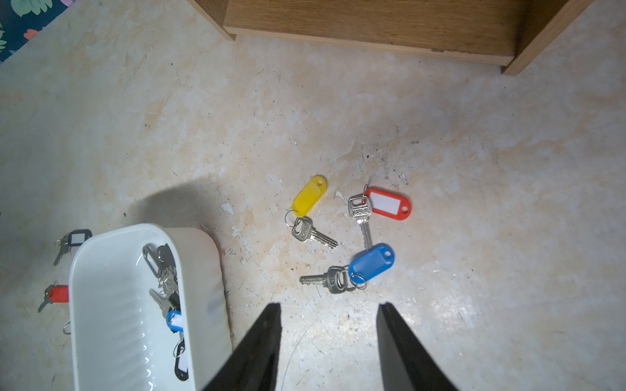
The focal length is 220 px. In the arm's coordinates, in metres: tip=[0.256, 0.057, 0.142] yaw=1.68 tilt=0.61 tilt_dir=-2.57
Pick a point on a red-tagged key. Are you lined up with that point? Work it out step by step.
Red-tagged key: at (390, 205)
Where the gripper would land if lowered vertically: (359, 256)
Offset right in the picture ≈ 0.029 m
Offset up in the picture ≈ 0.047 m
Picture right, in the arm's axes = (cos(yaw), sin(yaw)) = (cos(1.68), sin(1.68)) = (-0.109, 0.994)
Picture up, in the arm's axes = (-sin(yaw), cos(yaw)) = (-0.994, -0.109)
Move = offset right × picture right + offset up × picture up = 0.029 × (-0.109, 0.994) + 0.047 × (-0.994, -0.109) = (-0.050, 0.024) m
Target = tip + move = (0.256, 0.057) + (-0.050, 0.024) = (0.206, 0.081) m
Distance to move = √((-0.050)² + 0.024²) = 0.055 m
Lined up (within 0.02 m)? 0.055 ≥ 0.02, so no
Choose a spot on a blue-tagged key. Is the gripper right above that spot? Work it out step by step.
Blue-tagged key: at (375, 262)
Where the gripper would land if lowered vertically: (359, 256)
Offset right in the picture ≈ 0.014 m
Offset up in the picture ≈ -0.006 m
Picture right, in the arm's axes = (cos(yaw), sin(yaw)) = (cos(1.68), sin(1.68)) = (-0.109, 0.994)
Picture up, in the arm's axes = (-sin(yaw), cos(yaw)) = (-0.994, -0.109)
Move = offset right × picture right + offset up × picture up = 0.014 × (-0.109, 0.994) + (-0.006) × (-0.994, -0.109) = (0.004, 0.015) m
Target = tip + move = (0.256, 0.057) + (0.004, 0.015) = (0.260, 0.072) m
Distance to move = √(0.004² + 0.015²) = 0.016 m
Lined up (within 0.02 m)? 0.016 < 0.02, so yes
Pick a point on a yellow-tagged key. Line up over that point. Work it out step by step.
Yellow-tagged key: at (314, 190)
Where the gripper would land if lowered vertically: (359, 256)
Offset right in the picture ≈ -0.049 m
Offset up in the picture ≈ 0.062 m
Picture right, in the arm's axes = (cos(yaw), sin(yaw)) = (cos(1.68), sin(1.68)) = (-0.109, 0.994)
Picture up, in the arm's axes = (-sin(yaw), cos(yaw)) = (-0.994, -0.109)
Move = offset right × picture right + offset up × picture up = -0.049 × (-0.109, 0.994) + 0.062 × (-0.994, -0.109) = (-0.056, -0.055) m
Target = tip + move = (0.256, 0.057) + (-0.056, -0.055) = (0.200, 0.002) m
Distance to move = √((-0.056)² + (-0.055)²) = 0.078 m
Already lined up (within 0.02 m)? 0.078 ≥ 0.02, so no
